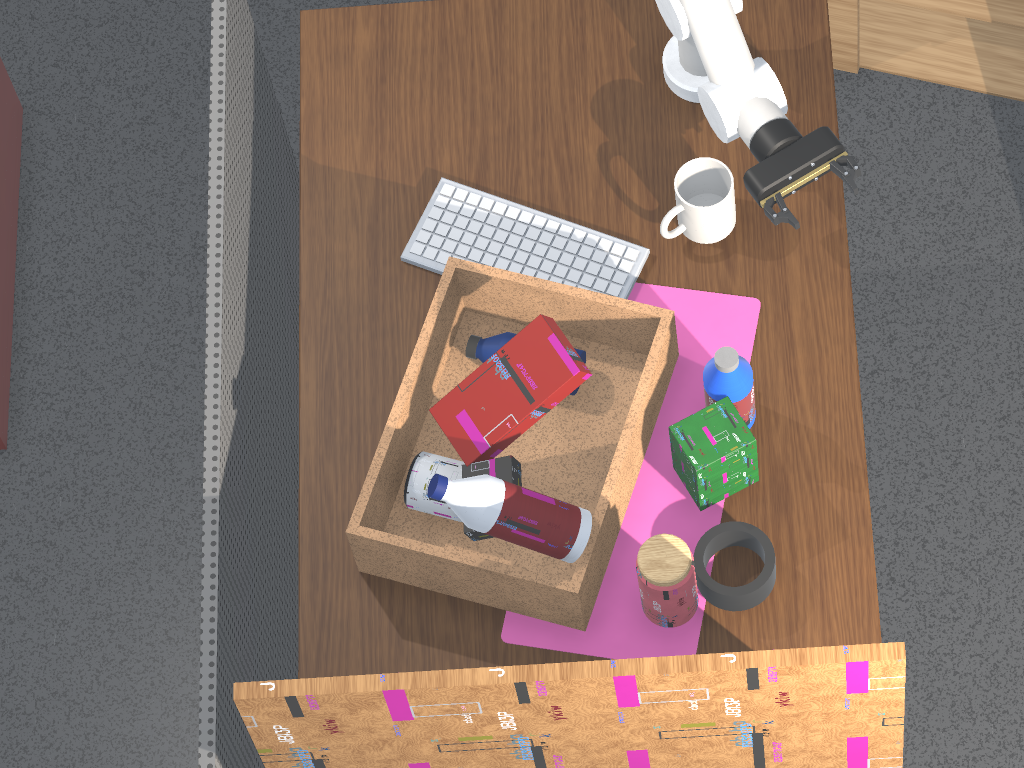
what depth is the box at (x=714, y=453) at
Report lengths in meters.
approx. 4.02 meters
depth of the point at (x=967, y=714)
Report lengths in meters.
approx. 4.95 meters
Say the depth of the bottle at (x=516, y=514). Report lengths in meters.
approx. 3.93 meters
how far the bottle at (x=516, y=514) from the point at (x=534, y=213)
Report lengths in meters.
approx. 0.54 meters
Can you tell how far the point at (x=454, y=529) is from the camera, in meters?
approx. 4.14 meters
Along the viewing direction, how far away is the point at (x=611, y=282), in meters?
approx. 4.26 meters
what's the real distance the point at (x=967, y=714) to the box at (x=714, y=453)
Report lengths in meters.
approx. 1.11 meters
